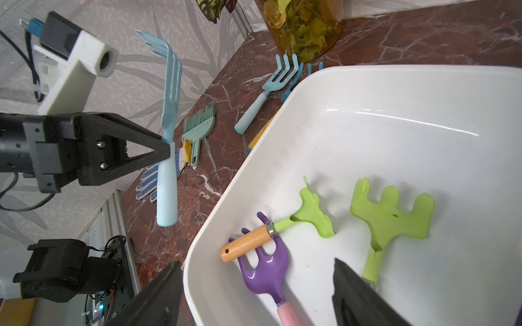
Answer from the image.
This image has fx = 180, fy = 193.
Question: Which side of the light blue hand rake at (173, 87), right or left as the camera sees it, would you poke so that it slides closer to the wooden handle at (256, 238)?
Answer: Left.

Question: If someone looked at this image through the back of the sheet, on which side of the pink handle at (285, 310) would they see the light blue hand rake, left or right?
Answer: Right.

